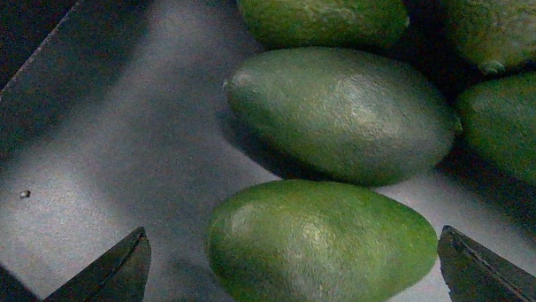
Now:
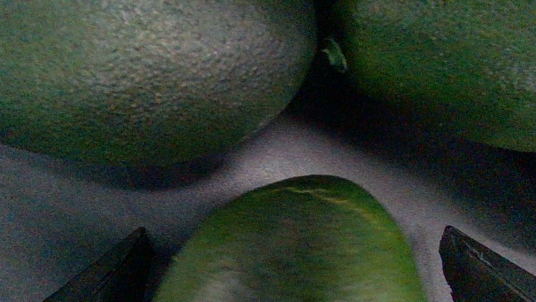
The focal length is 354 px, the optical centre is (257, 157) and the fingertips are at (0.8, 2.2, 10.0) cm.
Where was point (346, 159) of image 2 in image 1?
[448, 189]
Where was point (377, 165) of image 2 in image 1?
[467, 193]
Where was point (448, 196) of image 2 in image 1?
[517, 221]
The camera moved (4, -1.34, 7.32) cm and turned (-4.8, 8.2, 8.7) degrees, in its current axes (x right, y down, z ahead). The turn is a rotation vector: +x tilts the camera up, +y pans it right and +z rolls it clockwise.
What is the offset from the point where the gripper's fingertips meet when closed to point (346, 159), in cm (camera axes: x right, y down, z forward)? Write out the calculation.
Match in image 1: (448, 189)
Lens distortion: small
With the camera's turn undone = (448, 189) rotated by (4.8, -8.2, -8.7) degrees = (387, 135)
Parallax in x = 387 − 346 = 41 px
Pixels from centre = 387 − 257 = 130 px
Depth = (focal length × move right − pixels from centre × move ahead) ÷ parallax = (354 × 4 − 130 × 7.32) ÷ 41 = (1416 − 951.6) ÷ 41 = 464.4 ÷ 41 = 11.3 cm
Right of the camera = (x − centre x) × depth ÷ focal length = (346 − 257) × 11.3 ÷ 354 = 2.8 cm
Down from the camera = (y − centre y) × depth ÷ focal length = (159 − 157) × 11.3 ÷ 354 = 0.1 cm
Offset = (right, down, depth) − fingertips = (2.8, 0.1, 11.3) − (0.8, 2.2, 10.0) = (2.0, -2.1, 1.3) cm
Between the fingers? no
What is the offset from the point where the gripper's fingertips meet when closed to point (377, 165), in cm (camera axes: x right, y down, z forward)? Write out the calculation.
Match in image 1: (467, 193)
Lens distortion: small
With the camera's turn undone = (467, 193) rotated by (4.8, -8.2, -8.7) degrees = (404, 136)
Parallax in y = 136 − 165 = -29 px
Pixels from centre = 136 − 157 = -21 px
Depth = (focal length × move down − pixels from centre × move ahead) ÷ parallax = (354 × (-1.34) − (-21) × 7.32) ÷ (-29) = (-474.36 − (-153.72)) ÷ (-29) = -320.64 ÷ (-29) = 11.1 cm
Right of the camera = (x − centre x) × depth ÷ focal length = (377 − 257) × 11.1 ÷ 354 = 3.8 cm
Down from the camera = (y − centre y) × depth ÷ focal length = (165 − 157) × 11.1 ÷ 354 = 0.3 cm
Offset = (right, down, depth) − fingertips = (3.8, 0.3, 11.1) − (0.8, 2.2, 10.0) = (3.0, -1.9, 1.1) cm
Between the fingers? no
